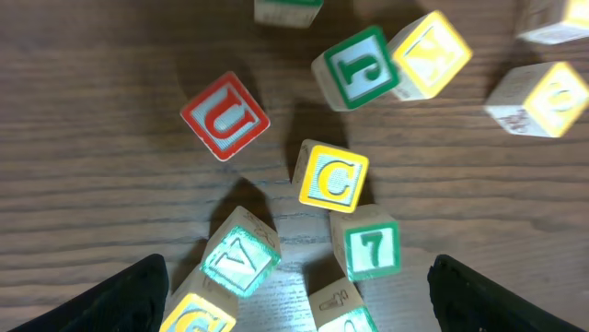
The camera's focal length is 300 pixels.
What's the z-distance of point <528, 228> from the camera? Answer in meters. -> Roughly 0.204 metres.
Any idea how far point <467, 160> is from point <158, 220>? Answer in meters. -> Estimated: 0.191 metres.
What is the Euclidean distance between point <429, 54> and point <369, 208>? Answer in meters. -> Best guess: 0.088 metres.
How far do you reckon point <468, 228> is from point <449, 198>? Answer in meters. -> Close to 0.026 metres.
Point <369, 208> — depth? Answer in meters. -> I'd estimate 0.176 metres.
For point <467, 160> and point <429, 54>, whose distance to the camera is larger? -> The more distant is point <467, 160>.
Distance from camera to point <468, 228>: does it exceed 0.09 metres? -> yes
